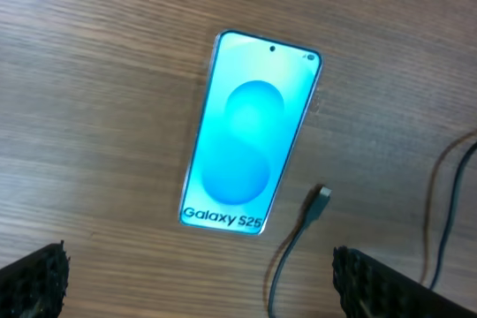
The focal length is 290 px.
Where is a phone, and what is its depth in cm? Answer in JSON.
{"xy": [265, 70], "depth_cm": 18.2}
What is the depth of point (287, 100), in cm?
19.0
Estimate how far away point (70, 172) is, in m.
0.207
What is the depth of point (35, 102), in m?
0.186
